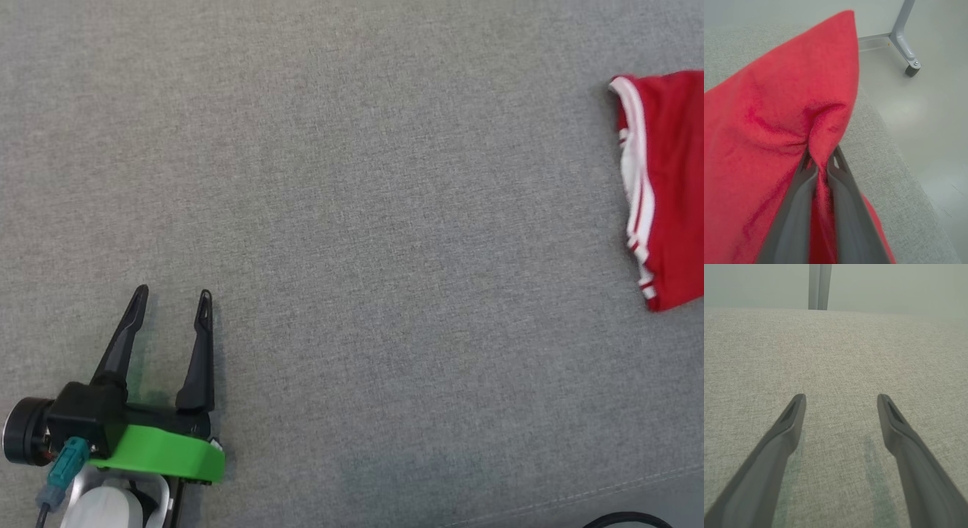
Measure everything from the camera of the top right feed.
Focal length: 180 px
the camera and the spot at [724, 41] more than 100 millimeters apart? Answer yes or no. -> yes
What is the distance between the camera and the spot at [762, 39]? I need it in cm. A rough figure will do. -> approximately 25 centimeters
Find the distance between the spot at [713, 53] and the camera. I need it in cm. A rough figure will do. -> approximately 22 centimeters
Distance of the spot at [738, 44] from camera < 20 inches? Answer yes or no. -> yes
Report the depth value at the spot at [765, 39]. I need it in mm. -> approximately 248 millimeters
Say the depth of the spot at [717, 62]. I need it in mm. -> approximately 211 millimeters
